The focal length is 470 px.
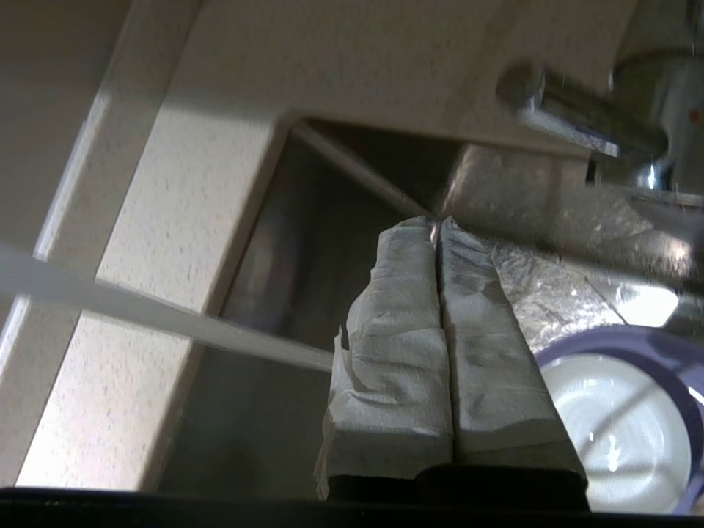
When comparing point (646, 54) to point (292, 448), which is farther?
point (292, 448)

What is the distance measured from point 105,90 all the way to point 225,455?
0.994 ft

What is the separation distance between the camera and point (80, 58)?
1.246 ft

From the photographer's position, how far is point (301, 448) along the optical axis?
1.399 ft

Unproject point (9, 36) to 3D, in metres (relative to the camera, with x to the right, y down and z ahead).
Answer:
(-0.239, -0.160, 0.347)

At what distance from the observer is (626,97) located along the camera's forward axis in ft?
0.637

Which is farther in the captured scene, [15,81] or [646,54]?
[15,81]

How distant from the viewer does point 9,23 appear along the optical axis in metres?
0.345

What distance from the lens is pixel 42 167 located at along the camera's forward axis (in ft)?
1.257

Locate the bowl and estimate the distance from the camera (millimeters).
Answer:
[617,433], 318 millimeters

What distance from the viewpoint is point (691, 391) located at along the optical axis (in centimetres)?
30.1

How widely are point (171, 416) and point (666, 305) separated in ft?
1.202

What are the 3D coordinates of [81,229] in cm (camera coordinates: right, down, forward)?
(-22.0, -2.9, 40.1)

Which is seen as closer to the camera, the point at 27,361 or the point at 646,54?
the point at 646,54

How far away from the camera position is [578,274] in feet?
1.227

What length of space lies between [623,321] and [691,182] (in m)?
0.211

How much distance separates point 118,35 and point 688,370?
49.8 centimetres

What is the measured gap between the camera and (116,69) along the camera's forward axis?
395 millimetres
